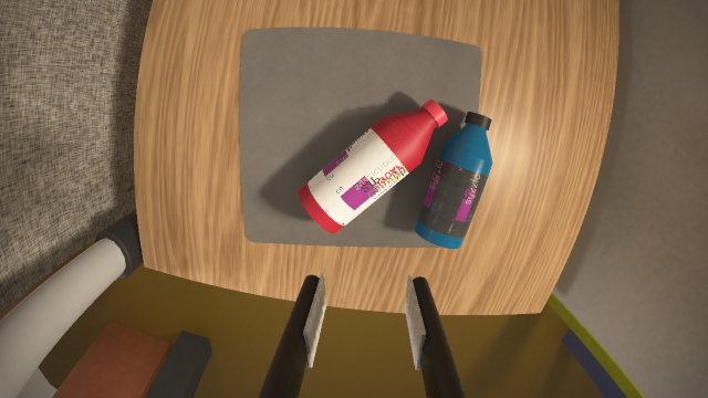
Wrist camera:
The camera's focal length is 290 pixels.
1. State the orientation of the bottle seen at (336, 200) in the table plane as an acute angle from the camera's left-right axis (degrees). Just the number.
41
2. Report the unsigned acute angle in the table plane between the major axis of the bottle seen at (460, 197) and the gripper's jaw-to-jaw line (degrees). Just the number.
75
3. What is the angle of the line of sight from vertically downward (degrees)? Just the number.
18
